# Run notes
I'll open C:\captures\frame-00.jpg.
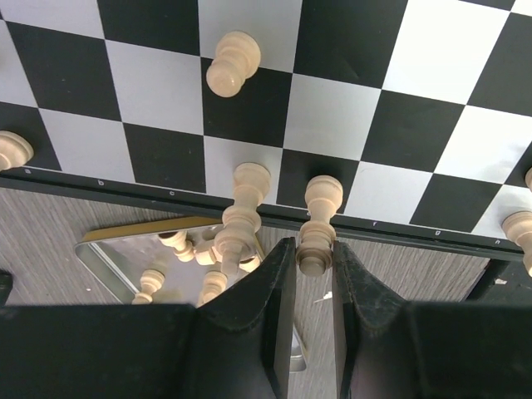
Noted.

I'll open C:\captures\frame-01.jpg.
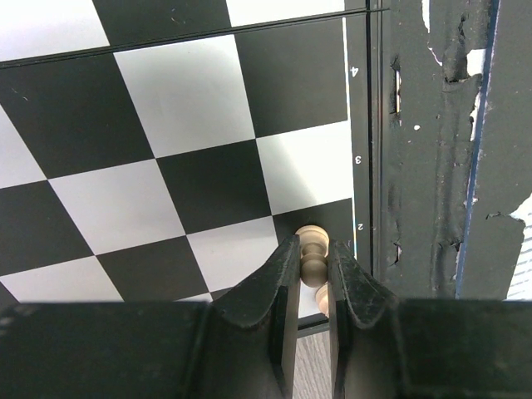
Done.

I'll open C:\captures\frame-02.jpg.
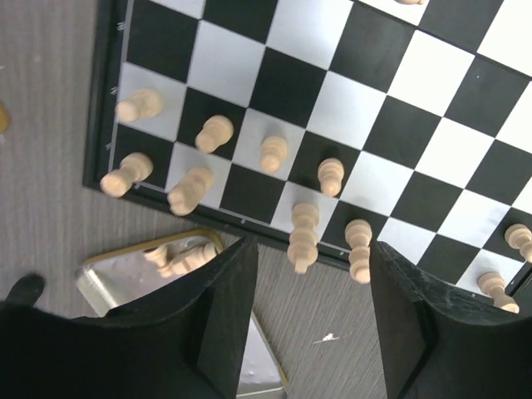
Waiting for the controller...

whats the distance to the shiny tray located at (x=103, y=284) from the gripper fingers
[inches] About 9.1in from the shiny tray located at (x=103, y=284).
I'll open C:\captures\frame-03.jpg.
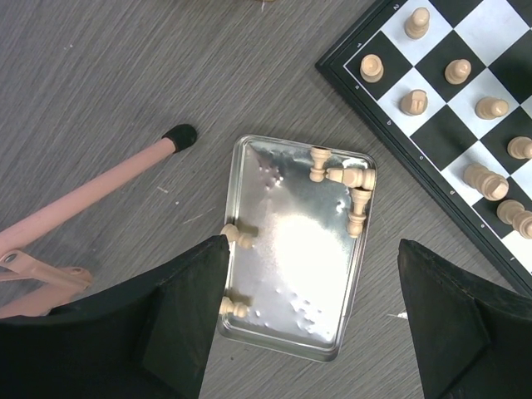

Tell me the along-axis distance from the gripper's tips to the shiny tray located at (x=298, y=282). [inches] 2.8in more.
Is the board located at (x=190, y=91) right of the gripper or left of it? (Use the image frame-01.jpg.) Should be left.
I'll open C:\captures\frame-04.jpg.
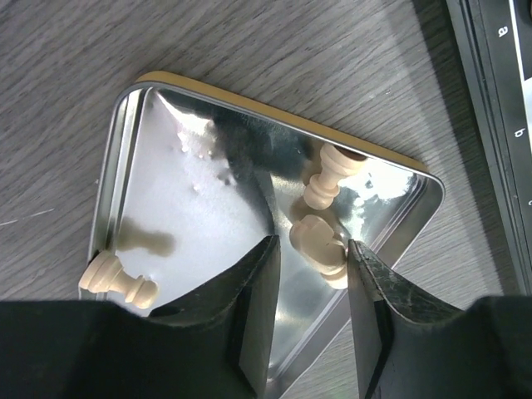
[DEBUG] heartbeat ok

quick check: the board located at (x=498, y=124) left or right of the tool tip My answer: right.
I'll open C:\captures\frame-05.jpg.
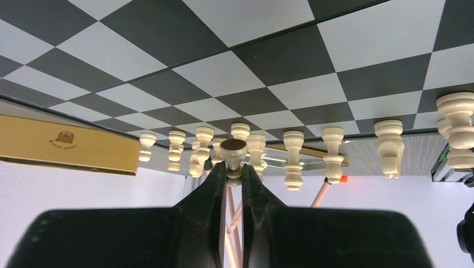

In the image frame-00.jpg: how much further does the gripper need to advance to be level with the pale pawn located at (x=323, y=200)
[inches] Around 0.8in forward.
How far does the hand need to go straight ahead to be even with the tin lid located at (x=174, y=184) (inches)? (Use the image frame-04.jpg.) That'd be 0.3in.
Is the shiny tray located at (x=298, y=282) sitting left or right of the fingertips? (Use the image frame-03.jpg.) For the shiny tray located at (x=298, y=282), it's left.
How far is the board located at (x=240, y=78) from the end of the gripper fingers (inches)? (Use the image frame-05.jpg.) Looks like 2.1in.
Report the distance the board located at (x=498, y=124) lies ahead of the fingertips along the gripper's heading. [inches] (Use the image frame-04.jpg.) The board located at (x=498, y=124) is 0.3in ahead.
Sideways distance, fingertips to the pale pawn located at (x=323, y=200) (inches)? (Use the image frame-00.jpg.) Probably 0.2in right.
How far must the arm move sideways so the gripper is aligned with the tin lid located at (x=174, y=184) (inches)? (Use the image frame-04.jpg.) That's 2.0in left.
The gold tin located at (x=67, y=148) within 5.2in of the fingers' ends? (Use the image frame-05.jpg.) No.
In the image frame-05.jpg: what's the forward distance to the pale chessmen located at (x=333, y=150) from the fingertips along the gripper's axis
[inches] The pale chessmen located at (x=333, y=150): 1.1in.
